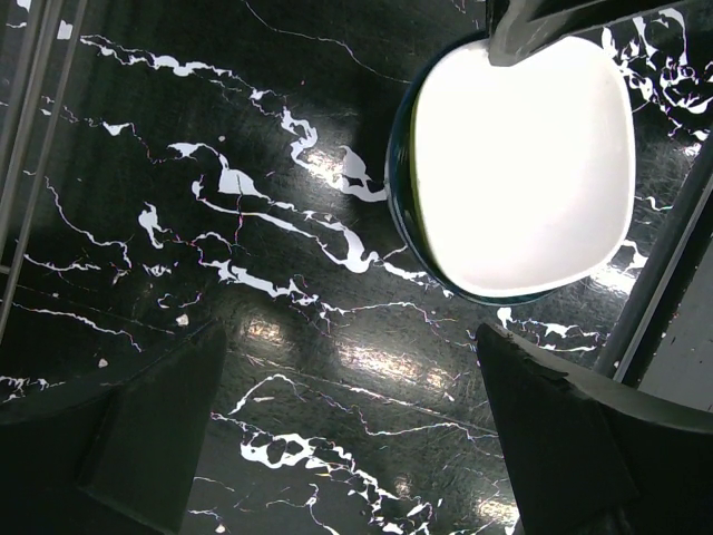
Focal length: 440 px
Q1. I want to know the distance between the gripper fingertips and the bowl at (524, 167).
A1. From the end effector fingertips to the bowl at (524, 167) it is 102 mm.

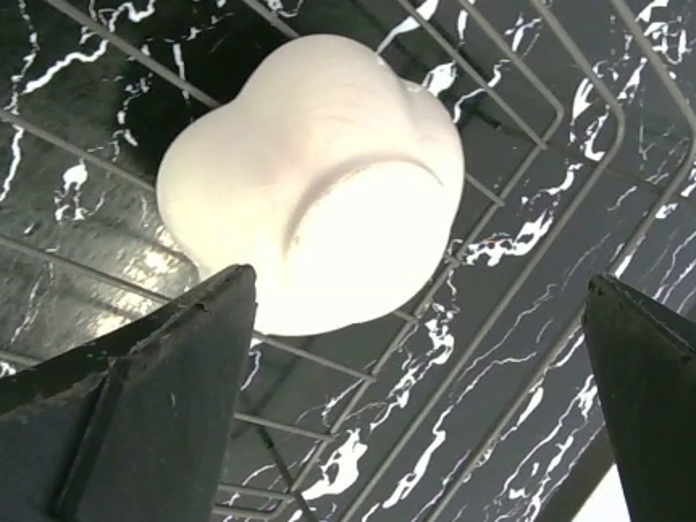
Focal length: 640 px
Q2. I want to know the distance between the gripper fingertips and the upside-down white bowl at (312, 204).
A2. From the end effector fingertips to the upside-down white bowl at (312, 204) it is 34 mm.

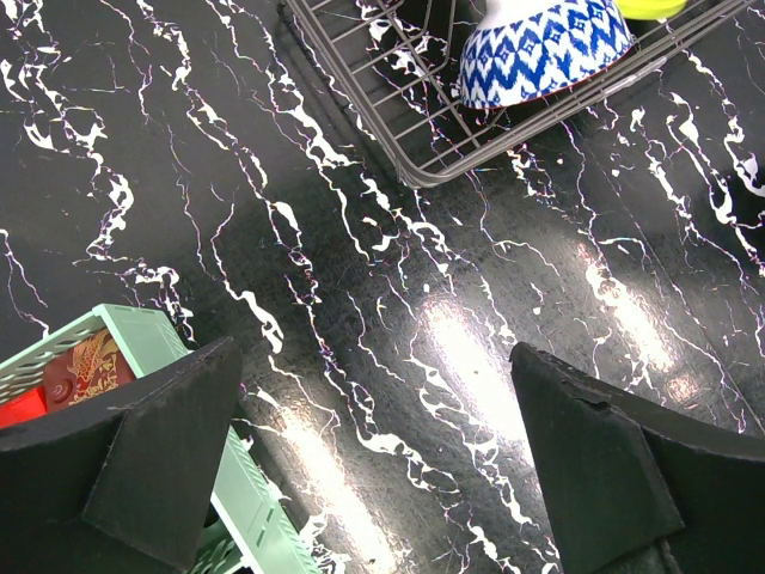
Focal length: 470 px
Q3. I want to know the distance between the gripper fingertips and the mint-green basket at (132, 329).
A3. From the end effector fingertips to the mint-green basket at (132, 329) it is 193 mm.

